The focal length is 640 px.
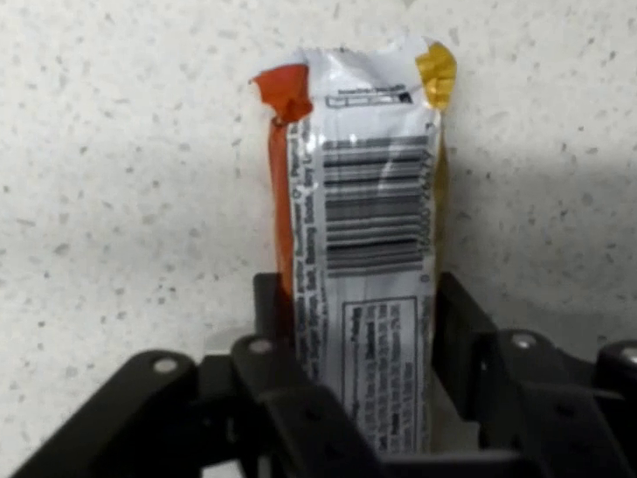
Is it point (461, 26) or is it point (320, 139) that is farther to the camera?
point (461, 26)

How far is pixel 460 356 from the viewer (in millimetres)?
145

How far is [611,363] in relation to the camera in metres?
0.128

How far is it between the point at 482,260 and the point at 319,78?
0.238 feet

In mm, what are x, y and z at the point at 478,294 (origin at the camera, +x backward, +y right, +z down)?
(-184, 44, 16)

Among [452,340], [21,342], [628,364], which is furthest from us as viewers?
[21,342]

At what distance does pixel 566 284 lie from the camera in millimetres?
185

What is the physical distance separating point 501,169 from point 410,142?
0.041m

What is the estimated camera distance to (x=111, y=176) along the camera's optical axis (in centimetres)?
16.6

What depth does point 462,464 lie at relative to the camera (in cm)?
9.6

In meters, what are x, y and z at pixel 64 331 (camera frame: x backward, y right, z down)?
(-0.175, -0.073, 0.027)

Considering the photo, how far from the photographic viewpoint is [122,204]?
16.8cm

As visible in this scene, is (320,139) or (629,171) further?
(629,171)

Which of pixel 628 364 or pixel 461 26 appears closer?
pixel 628 364

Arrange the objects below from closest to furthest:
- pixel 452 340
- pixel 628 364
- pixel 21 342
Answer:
pixel 628 364 → pixel 452 340 → pixel 21 342

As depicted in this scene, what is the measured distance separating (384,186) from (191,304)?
66 millimetres

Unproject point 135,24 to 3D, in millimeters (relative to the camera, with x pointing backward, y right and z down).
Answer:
(-158, -46, -55)

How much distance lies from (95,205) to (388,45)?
87 mm

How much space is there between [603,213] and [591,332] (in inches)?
1.34

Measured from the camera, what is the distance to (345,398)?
0.156 meters

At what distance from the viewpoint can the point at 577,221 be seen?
181mm

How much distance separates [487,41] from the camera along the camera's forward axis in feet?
0.549

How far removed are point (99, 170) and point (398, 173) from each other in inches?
3.09
